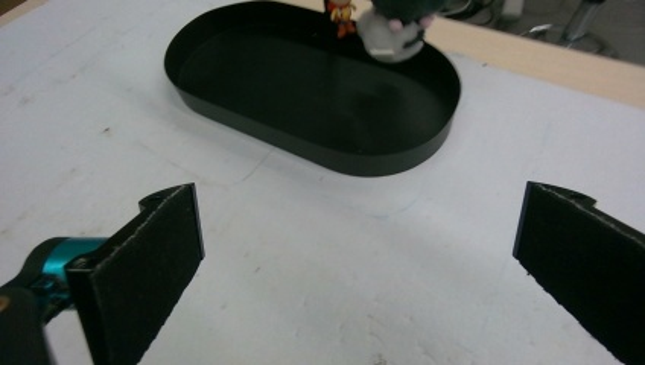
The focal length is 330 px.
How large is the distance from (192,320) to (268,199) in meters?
0.101

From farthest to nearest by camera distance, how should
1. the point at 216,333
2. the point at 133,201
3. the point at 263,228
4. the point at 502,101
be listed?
1. the point at 502,101
2. the point at 133,201
3. the point at 263,228
4. the point at 216,333

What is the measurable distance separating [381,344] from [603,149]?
0.773 feet

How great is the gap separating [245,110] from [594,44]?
140.5 cm

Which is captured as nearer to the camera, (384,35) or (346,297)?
(346,297)

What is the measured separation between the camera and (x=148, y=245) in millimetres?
69

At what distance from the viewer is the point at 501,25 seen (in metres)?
1.304

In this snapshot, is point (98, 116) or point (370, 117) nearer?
point (370, 117)

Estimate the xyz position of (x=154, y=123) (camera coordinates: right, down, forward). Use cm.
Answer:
(-16.4, -5.7, 32.3)

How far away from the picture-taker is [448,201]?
0.253 m

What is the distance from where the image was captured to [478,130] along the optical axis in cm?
28.6

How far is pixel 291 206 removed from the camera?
0.264 meters

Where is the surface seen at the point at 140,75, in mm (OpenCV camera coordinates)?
(-202, -119, 366)

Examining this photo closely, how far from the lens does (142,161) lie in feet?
0.981

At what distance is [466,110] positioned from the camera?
0.298m

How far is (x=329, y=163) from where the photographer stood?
10.66 inches

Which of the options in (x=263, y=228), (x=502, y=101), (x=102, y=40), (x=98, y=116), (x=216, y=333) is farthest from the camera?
(x=102, y=40)

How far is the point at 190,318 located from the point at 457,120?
0.265 meters

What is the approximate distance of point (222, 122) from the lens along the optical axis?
309 millimetres

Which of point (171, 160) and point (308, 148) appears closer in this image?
point (308, 148)

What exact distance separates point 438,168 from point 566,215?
198mm

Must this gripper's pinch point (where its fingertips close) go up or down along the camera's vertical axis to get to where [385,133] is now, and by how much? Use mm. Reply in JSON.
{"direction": "up", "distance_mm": 49}

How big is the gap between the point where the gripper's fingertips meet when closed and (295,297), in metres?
0.137

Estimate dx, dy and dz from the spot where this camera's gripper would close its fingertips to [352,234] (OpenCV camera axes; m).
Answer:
(0.014, 0.033, 0.134)

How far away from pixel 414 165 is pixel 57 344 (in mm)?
286

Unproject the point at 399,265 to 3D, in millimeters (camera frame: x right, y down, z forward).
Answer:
(54, 58, 231)

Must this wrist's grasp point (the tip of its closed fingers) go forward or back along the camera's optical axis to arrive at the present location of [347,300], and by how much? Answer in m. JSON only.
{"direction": "forward", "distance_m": 0.110}
